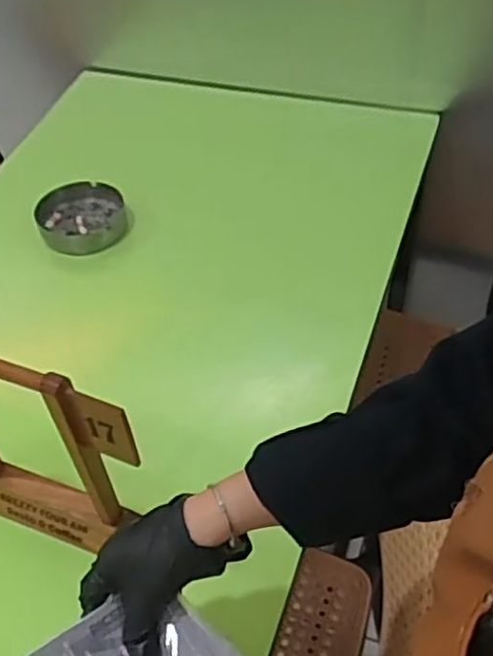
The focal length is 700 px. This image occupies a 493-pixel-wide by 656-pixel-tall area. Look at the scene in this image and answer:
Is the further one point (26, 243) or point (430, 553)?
point (26, 243)

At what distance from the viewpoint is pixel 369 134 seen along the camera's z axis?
1.17 metres

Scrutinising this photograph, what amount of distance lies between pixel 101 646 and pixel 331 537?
0.18m

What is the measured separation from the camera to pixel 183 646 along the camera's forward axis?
461 millimetres

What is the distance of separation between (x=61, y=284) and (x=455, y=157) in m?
0.64

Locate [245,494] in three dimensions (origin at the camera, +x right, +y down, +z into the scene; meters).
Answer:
(-0.001, 0.112, 0.459)

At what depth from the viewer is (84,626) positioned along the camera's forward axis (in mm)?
464

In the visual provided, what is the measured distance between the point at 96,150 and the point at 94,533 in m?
0.60

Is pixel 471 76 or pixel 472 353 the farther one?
pixel 471 76

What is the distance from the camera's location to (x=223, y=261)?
119.7 cm

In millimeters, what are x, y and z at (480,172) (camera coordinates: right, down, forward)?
(367, -233, 1176)

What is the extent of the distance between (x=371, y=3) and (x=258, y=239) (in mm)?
583

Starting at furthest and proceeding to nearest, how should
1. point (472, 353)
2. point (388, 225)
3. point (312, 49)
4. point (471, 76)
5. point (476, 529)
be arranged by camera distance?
point (312, 49) > point (388, 225) > point (471, 76) > point (472, 353) > point (476, 529)

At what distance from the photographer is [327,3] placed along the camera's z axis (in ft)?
5.03

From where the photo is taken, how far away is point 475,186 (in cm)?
118.0

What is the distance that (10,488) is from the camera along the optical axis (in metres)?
0.64

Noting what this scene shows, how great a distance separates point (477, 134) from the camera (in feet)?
3.81

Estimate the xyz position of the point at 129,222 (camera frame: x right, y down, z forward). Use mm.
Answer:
(-155, -131, 978)

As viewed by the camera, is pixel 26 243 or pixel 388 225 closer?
pixel 26 243

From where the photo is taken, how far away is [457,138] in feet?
3.79

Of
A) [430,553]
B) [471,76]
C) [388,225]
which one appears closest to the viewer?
[430,553]

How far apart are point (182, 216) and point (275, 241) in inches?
7.09

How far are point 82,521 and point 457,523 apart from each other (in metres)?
0.40
